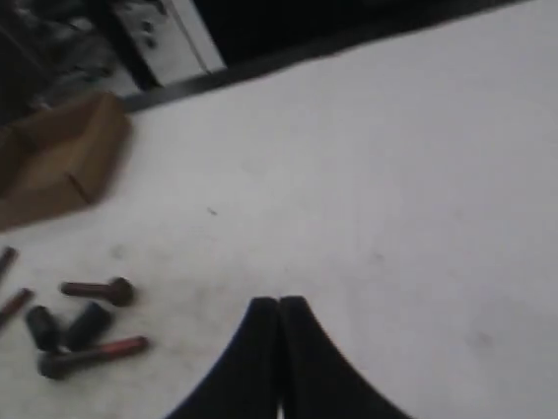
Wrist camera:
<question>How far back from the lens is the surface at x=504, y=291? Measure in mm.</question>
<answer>Around 260 mm.</answer>
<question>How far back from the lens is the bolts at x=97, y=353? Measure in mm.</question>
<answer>Around 321 mm.</answer>
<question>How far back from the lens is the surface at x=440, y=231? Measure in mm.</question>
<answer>Around 303 mm.</answer>
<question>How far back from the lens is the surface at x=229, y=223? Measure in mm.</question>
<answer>Around 379 mm.</answer>
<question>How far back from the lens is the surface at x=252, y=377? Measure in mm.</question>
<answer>Around 82 mm.</answer>
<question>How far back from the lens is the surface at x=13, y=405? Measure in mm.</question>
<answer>Around 323 mm.</answer>
